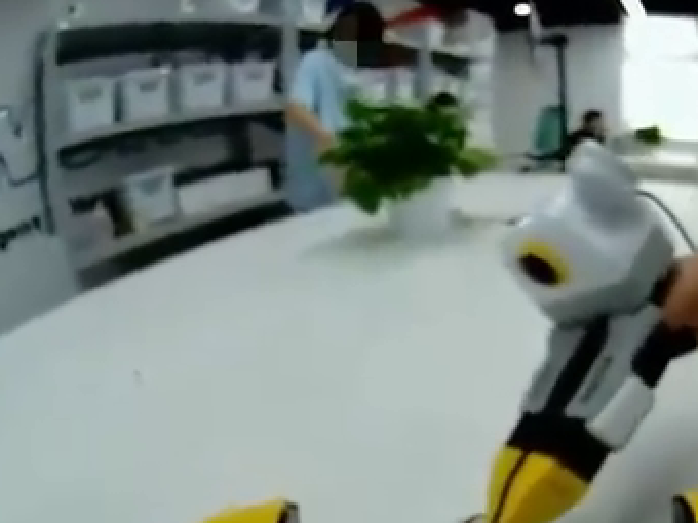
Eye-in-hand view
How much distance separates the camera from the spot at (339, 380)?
Approximately 423 mm.

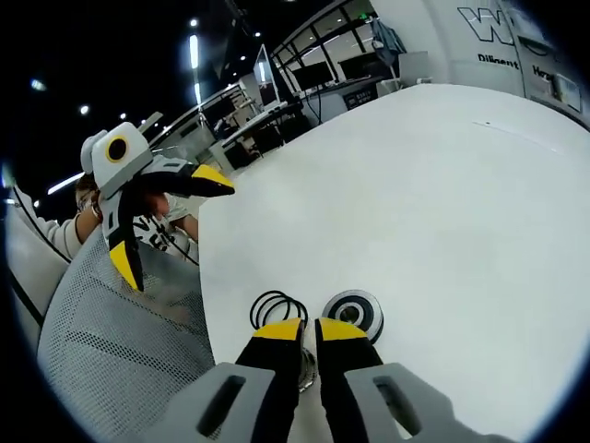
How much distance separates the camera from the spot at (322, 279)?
Approximately 170 mm.

